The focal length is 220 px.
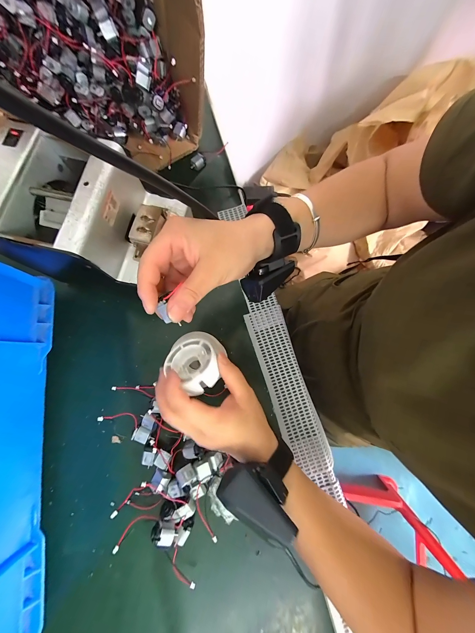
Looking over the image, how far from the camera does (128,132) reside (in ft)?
1.25

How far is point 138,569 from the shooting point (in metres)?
0.27

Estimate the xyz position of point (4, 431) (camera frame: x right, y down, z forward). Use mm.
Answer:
(-258, 127, 243)

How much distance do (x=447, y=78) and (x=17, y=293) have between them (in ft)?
3.04

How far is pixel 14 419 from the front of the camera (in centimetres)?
25.3

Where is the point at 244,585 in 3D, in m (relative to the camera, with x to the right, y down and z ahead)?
(0.008, 0.330, 0.268)

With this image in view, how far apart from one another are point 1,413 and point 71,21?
1.625ft

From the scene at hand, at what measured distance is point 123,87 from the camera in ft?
1.05

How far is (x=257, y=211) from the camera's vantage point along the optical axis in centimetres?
19.9

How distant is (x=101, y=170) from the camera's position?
0.688 ft

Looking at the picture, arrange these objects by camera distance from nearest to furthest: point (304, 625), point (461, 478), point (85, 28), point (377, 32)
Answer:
1. point (461, 478)
2. point (304, 625)
3. point (85, 28)
4. point (377, 32)

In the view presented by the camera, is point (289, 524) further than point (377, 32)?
No

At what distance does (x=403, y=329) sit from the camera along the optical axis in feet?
0.68

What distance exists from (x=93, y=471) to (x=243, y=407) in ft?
0.77

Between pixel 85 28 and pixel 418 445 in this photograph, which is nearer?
pixel 418 445

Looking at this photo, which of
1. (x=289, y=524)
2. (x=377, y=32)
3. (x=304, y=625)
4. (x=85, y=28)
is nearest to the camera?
(x=289, y=524)

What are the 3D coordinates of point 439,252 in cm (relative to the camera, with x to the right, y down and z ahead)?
(16.4, -5.2, 17.8)

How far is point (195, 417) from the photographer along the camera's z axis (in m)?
0.19

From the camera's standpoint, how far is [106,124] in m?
0.35

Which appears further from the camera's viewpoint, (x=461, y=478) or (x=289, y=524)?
(x=289, y=524)

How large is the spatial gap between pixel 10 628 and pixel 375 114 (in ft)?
3.46

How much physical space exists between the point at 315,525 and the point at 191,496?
14.1 centimetres

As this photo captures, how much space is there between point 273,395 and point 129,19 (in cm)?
59.1
